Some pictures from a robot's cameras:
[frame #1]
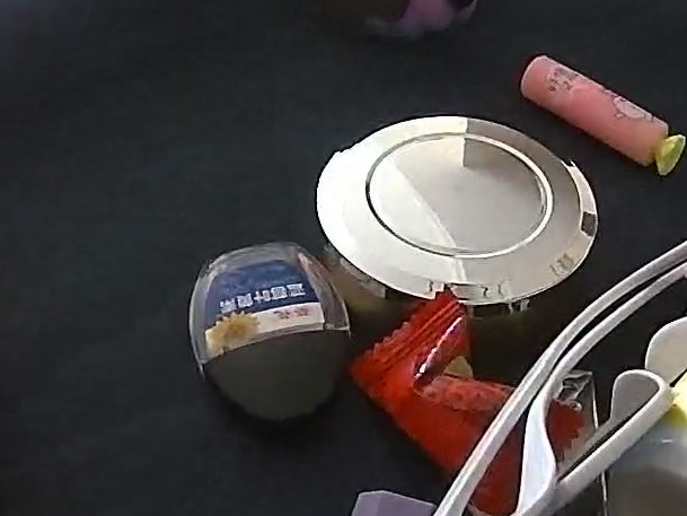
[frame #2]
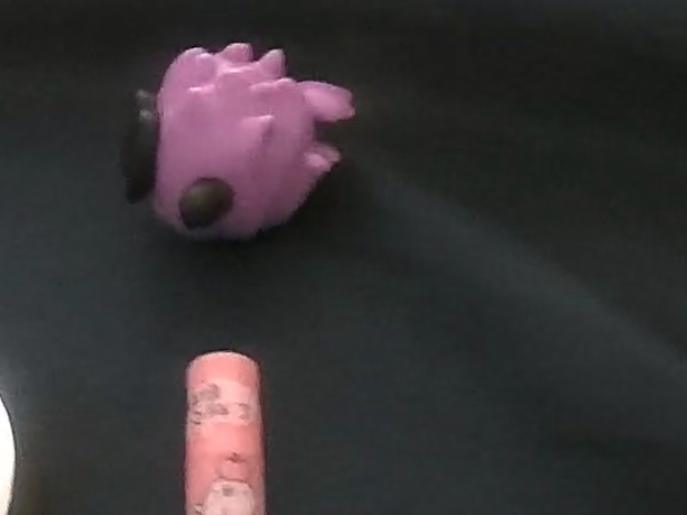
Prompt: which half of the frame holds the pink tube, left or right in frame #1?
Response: right

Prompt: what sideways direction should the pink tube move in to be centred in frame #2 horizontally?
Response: right

